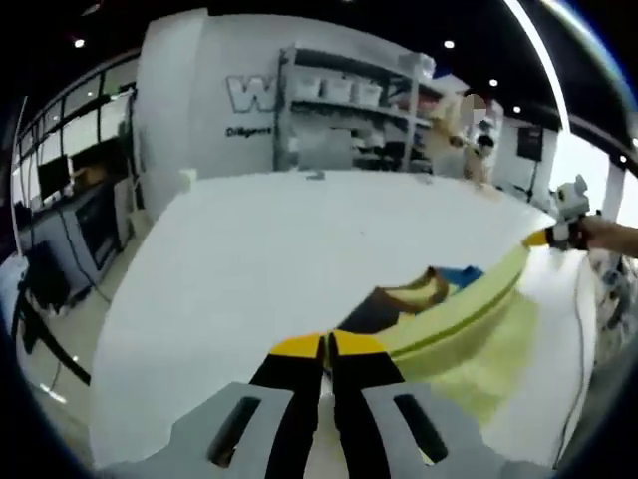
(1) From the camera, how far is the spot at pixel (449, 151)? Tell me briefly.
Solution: The spot at pixel (449, 151) sits 132.3 centimeters from the camera.
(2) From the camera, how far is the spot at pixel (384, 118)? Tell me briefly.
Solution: The spot at pixel (384, 118) sits 267.1 centimeters from the camera.
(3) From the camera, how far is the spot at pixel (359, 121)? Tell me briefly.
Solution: The spot at pixel (359, 121) sits 257.0 centimeters from the camera.
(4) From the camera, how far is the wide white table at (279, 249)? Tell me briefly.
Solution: The wide white table at (279, 249) sits 36.7 centimeters from the camera.
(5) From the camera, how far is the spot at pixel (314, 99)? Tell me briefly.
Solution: The spot at pixel (314, 99) sits 173.0 centimeters from the camera.
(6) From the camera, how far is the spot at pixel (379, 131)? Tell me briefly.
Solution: The spot at pixel (379, 131) sits 250.0 centimeters from the camera.
